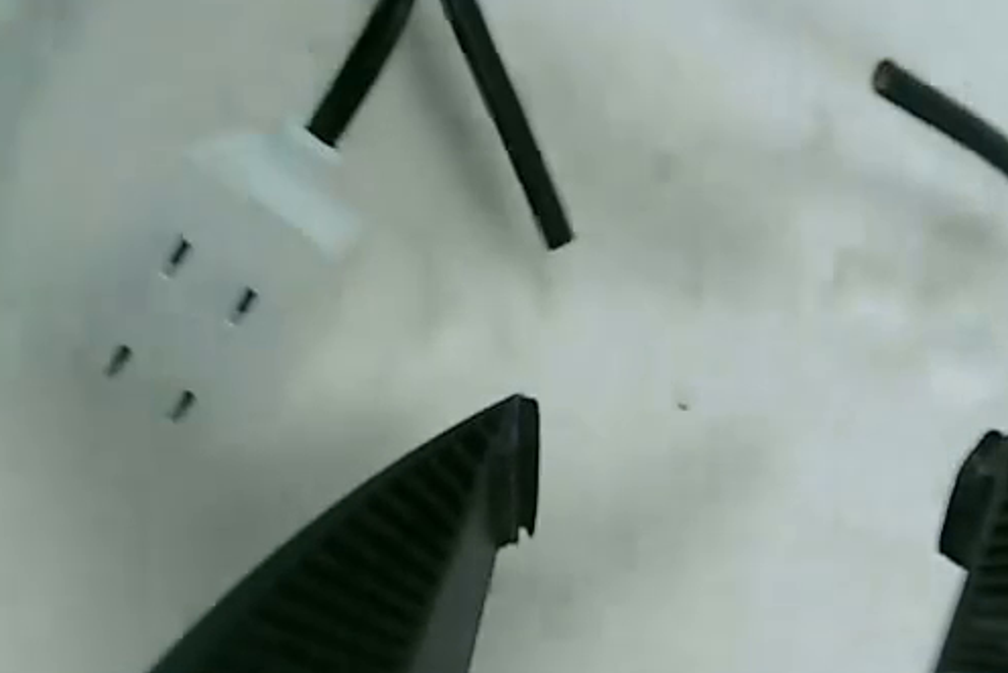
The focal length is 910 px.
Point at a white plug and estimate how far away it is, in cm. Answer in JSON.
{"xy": [214, 283], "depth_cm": 16.6}
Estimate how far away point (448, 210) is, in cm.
15.8
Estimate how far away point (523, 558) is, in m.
0.177
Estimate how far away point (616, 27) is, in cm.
14.7
